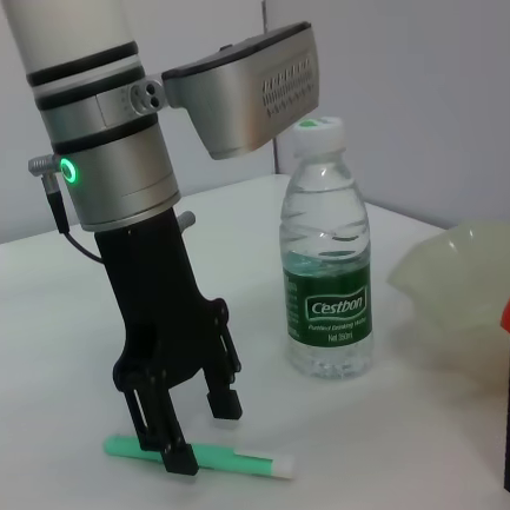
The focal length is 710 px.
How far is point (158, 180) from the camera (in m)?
0.366
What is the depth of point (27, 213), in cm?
91.1
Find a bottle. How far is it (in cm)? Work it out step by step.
Position in the image: (324, 214)
Opposite edges: (321, 119), (329, 378)
Apparent size = sqrt((329 - 321)^2 + (378 - 119)^2) = 259 px
True size: about 17.8 cm
Depth = focal length * true size / apparent size = 710 * 17.8 / 259 = 48.8 cm
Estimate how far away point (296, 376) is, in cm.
52.2
